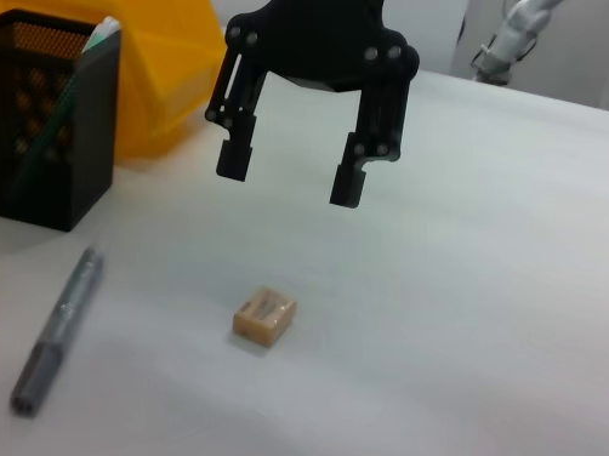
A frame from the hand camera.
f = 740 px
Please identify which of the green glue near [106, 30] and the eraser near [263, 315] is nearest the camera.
Between the green glue near [106, 30] and the eraser near [263, 315], the one more in the foreground is the eraser.
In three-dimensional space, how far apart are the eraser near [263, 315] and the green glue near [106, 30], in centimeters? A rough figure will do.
Straight-line distance, the eraser near [263, 315] to the green glue near [106, 30]: 19 cm.
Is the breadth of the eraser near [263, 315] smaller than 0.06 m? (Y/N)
Y
